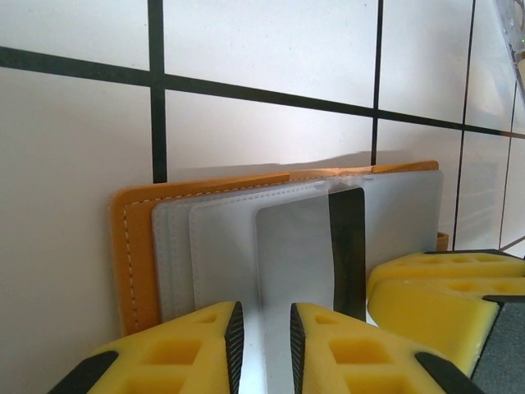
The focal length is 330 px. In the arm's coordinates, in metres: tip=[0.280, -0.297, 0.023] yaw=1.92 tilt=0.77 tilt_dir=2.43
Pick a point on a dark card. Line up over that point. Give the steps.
Dark card: pixel (346, 247)
Going straight down, the gripper lands at: (251, 309)
Error right in the picture ≈ 0.046 m
Error up in the picture ≈ 0.011 m
Picture right, in the arm's axes = (cos(yaw), sin(yaw)) = (cos(1.92), sin(1.92)) = (-0.342, 0.940)
Picture up, in the arm's axes = (-sin(yaw), cos(yaw)) = (-0.940, -0.342)
Move = error right · picture right + error up · picture up = 0.046 · (-0.342, 0.940) + 0.011 · (-0.940, -0.342) = (-0.026, 0.039) m
Target = tip + move = (0.280, -0.297) + (-0.026, 0.039) = (0.254, -0.258) m
Distance to move = √((-0.026)² + 0.039²) = 0.047 m
Lined up already (within 0.02 m)? 0.047 ≥ 0.02, so no
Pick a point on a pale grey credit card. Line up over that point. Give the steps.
Pale grey credit card: pixel (294, 255)
Going straight down, the gripper lands at: (251, 309)
Error right in the picture ≈ 0.019 m
Error up in the picture ≈ 0.013 m
Picture right, in the arm's axes = (cos(yaw), sin(yaw)) = (cos(1.92), sin(1.92)) = (-0.342, 0.940)
Picture up, in the arm's axes = (-sin(yaw), cos(yaw)) = (-0.940, -0.342)
Move = error right · picture right + error up · picture up = 0.019 · (-0.342, 0.940) + 0.013 · (-0.940, -0.342) = (-0.019, 0.013) m
Target = tip + move = (0.280, -0.297) + (-0.019, 0.013) = (0.261, -0.284) m
Distance to move = √((-0.019)² + 0.013²) = 0.023 m
Lined up already (within 0.02 m)? 0.023 ≥ 0.02, so no
